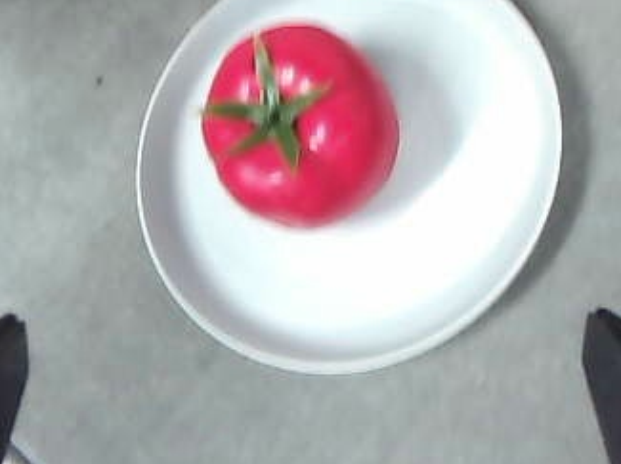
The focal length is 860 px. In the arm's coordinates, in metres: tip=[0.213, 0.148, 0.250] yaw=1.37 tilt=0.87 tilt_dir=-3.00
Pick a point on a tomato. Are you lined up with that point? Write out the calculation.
Tomato: at (300, 134)
Spot straight below the gripper: (526, 457)
Offset right in the image ~ -0.060 m
Offset up in the image ~ 0.106 m
Image right, in the arm's axes = (cos(yaw), sin(yaw)) = (cos(1.37), sin(1.37)) = (0.199, 0.980)
Image up, in the arm's axes = (-sin(yaw), cos(yaw)) = (-0.980, 0.199)
Move = offset right * image right + offset up * image up = -0.060 * (0.199, 0.980) + 0.106 * (-0.980, 0.199) = (-0.116, -0.038) m
Target = tip + move = (0.213, 0.148) + (-0.116, -0.038) = (0.097, 0.110) m
Distance to move = sqrt((-0.116)**2 + (-0.038)**2) = 0.122 m
Lined up (within 0.02 m)? 0.122 >= 0.02, so no
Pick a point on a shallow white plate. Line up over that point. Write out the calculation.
Shallow white plate: at (360, 293)
Spot straight below the gripper: (526, 457)
Offset right in the image ~ -0.059 m
Offset up in the image ~ 0.063 m
Image right, in the arm's axes = (cos(yaw), sin(yaw)) = (cos(1.37), sin(1.37)) = (0.199, 0.980)
Image up, in the arm's axes = (-sin(yaw), cos(yaw)) = (-0.980, 0.199)
Move = offset right * image right + offset up * image up = -0.059 * (0.199, 0.980) + 0.063 * (-0.980, 0.199) = (-0.073, -0.045) m
Target = tip + move = (0.213, 0.148) + (-0.073, -0.045) = (0.140, 0.103) m
Distance to move = sqrt((-0.073)**2 + (-0.045)**2) = 0.086 m
Lined up before moving (within 0.02 m)? 0.086 >= 0.02, so no
